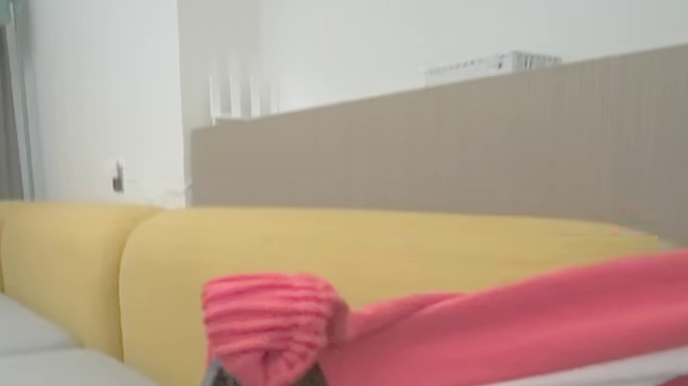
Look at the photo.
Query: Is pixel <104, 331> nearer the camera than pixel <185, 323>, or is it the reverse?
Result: Pixel <185, 323>.
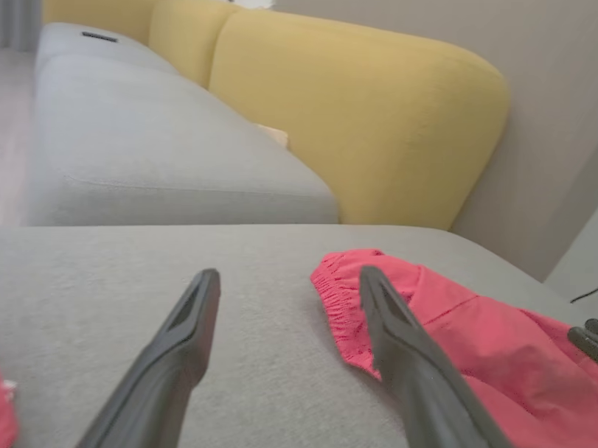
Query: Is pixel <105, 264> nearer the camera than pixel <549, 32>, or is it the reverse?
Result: Pixel <105, 264>.
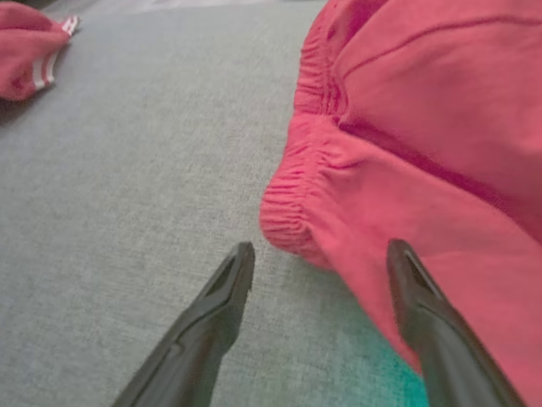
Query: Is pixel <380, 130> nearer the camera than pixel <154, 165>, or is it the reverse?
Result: Pixel <380, 130>.
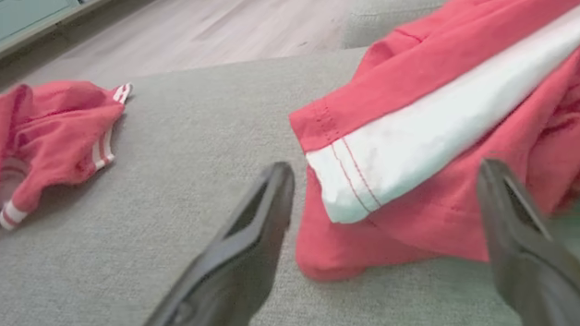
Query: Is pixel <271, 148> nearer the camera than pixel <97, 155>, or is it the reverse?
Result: Pixel <271, 148>.
